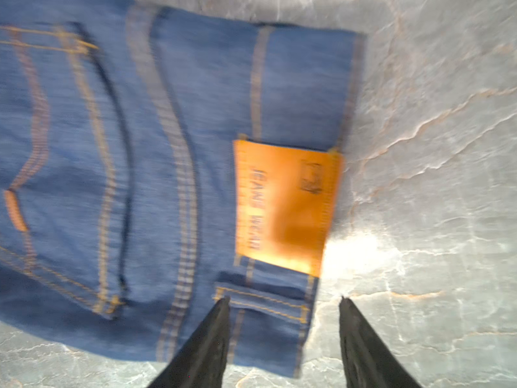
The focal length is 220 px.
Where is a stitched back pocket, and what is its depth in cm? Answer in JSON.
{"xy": [51, 182], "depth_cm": 14.3}
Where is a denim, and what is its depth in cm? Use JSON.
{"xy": [117, 93], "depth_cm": 12.5}
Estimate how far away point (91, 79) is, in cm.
12.4
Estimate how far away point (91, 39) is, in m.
0.12
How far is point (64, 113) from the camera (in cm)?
13.0
